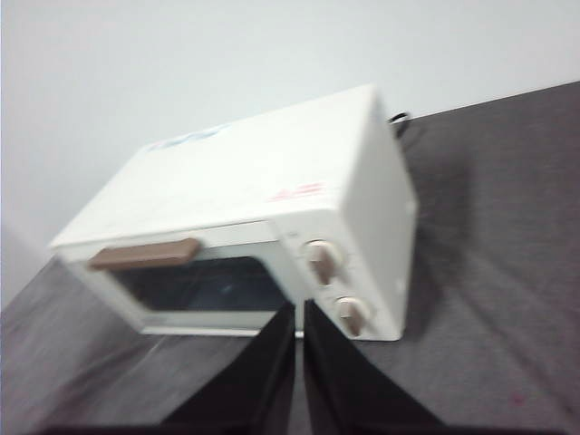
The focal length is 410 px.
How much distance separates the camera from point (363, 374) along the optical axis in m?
0.08

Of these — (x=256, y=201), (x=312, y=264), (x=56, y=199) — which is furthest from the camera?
(x=56, y=199)

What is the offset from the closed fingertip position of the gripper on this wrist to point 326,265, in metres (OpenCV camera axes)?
(0.023, 0.010, 0.209)

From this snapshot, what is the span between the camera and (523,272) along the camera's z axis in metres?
0.43

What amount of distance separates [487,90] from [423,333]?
0.47 metres

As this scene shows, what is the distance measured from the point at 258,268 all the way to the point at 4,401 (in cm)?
51.9

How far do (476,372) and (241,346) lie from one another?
267 mm

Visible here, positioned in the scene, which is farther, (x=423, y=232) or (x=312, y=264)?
(x=423, y=232)

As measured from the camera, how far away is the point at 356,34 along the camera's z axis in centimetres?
68.7

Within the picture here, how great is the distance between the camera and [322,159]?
36.0 centimetres

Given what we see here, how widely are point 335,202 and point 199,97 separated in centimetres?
64.3

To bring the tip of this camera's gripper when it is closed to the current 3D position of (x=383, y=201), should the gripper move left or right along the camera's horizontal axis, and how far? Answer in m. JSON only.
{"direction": "right", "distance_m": 0.083}

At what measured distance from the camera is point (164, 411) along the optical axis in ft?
1.57

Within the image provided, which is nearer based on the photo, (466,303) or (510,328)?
(510,328)

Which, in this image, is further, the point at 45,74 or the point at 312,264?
the point at 45,74

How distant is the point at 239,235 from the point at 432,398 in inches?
8.95

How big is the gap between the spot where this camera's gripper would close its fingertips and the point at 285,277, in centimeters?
26.1

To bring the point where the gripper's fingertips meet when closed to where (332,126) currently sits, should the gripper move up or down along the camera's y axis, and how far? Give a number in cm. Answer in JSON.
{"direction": "up", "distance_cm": 11.8}

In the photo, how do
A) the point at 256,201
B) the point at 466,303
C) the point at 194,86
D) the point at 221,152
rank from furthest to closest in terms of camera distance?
the point at 194,86, the point at 221,152, the point at 466,303, the point at 256,201

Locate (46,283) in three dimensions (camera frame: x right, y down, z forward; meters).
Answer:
(-0.523, 0.140, 0.857)

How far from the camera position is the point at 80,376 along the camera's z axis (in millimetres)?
587

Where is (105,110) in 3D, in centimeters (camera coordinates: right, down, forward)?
(-44.1, -24.5, 94.5)

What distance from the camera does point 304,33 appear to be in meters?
0.71

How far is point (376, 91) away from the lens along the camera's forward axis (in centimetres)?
42.9

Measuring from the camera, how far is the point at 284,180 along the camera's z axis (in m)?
0.36

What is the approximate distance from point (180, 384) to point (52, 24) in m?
0.74

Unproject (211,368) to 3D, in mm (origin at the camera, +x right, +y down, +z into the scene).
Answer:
(-104, 185, 499)
